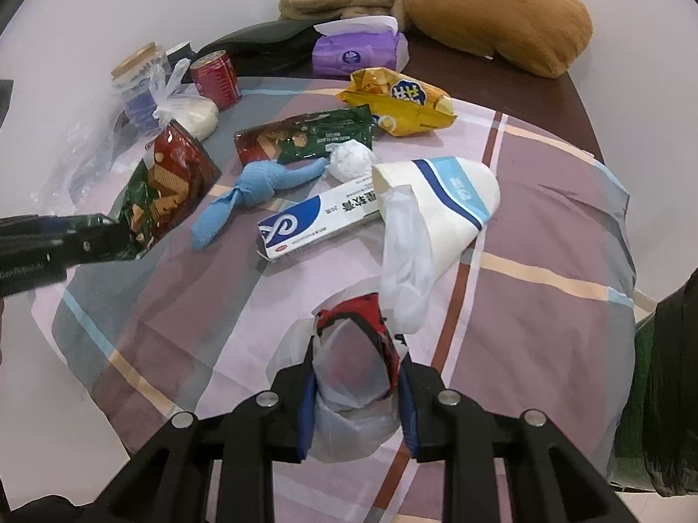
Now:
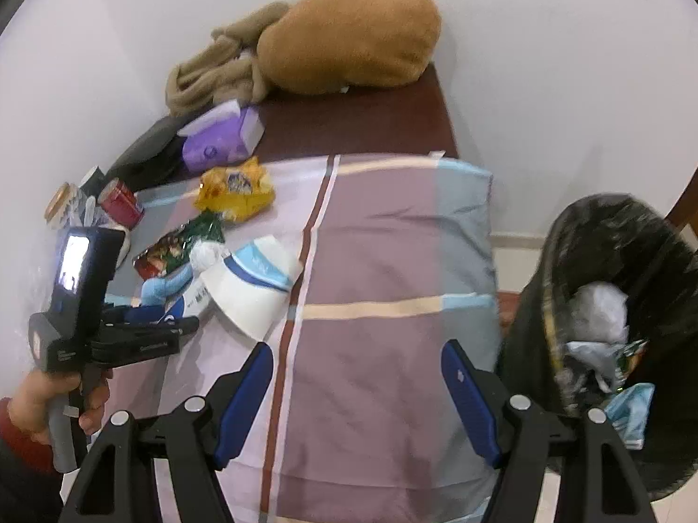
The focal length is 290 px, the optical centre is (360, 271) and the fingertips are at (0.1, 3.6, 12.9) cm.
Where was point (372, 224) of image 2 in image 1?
[550, 194]
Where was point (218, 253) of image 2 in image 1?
[373, 159]
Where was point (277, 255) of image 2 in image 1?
[486, 185]
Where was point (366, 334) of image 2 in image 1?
[547, 304]
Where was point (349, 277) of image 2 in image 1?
[529, 238]
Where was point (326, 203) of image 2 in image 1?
[497, 154]
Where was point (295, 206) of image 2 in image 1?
[462, 143]
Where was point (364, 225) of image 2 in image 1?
[539, 191]
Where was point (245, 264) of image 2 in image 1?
[443, 181]
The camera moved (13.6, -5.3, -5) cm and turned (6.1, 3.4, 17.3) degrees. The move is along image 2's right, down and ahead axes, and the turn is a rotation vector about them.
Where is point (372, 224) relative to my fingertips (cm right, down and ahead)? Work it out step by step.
Same point in image 1: (550, 194)
Lens distortion: too large to triangulate
Depth by eye: about 31.5 cm
Right of the camera = (x - centre x) * depth / focal length = (372 - 360) * 31.5 / 290 = 1.3 cm
Down from the camera = (y - centre y) * depth / focal length = (224 - 271) * 31.5 / 290 = -5.1 cm
From the fingertips = (right, down, depth) - fingertips = (1.3, -5.1, 31.5) - (0.1, 3.6, 12.9) = (1.2, -8.7, 18.6) cm
Would the fingertips close on that exact spot? no
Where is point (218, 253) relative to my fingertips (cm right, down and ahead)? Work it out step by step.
Same point in image 1: (373, 159)
Lens distortion: too large to triangulate
Depth by eye: about 31.3 cm
Right of the camera: about -16.8 cm
Down from the camera: about -2.1 cm
From the fingertips = (right, down, depth) - fingertips = (-16.8, -2.1, 31.3) - (0.1, 3.6, 12.9) = (-16.9, -5.7, 18.4) cm
Would the fingertips close on that exact spot? no
